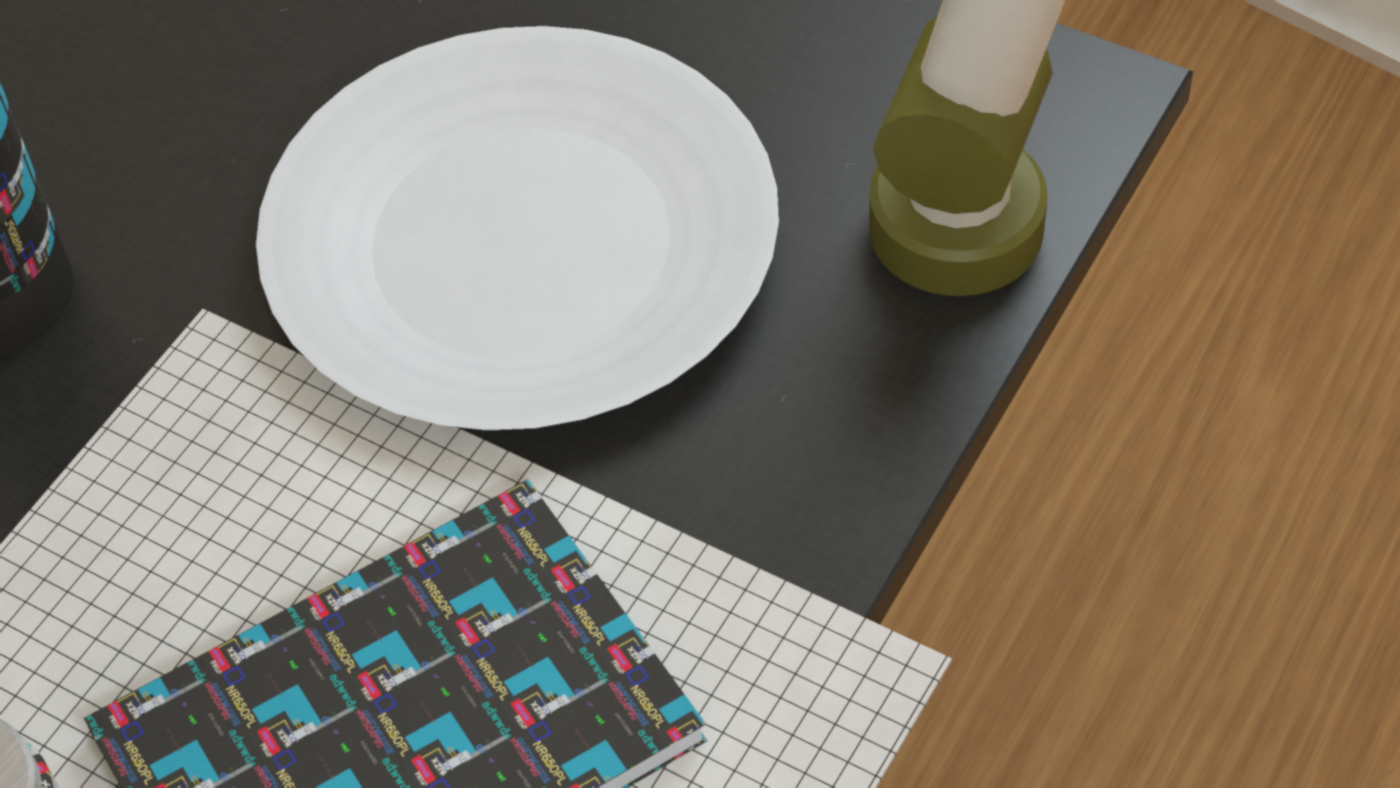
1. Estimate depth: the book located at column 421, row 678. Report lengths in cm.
~114 cm
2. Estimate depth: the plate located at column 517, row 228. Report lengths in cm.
~132 cm
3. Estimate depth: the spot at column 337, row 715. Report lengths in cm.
~114 cm
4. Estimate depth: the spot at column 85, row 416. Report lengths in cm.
~126 cm
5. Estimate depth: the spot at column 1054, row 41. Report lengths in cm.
~138 cm
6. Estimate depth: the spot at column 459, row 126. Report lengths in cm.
~136 cm
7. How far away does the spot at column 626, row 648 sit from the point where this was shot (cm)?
~115 cm
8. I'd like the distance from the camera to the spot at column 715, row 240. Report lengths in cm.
~130 cm
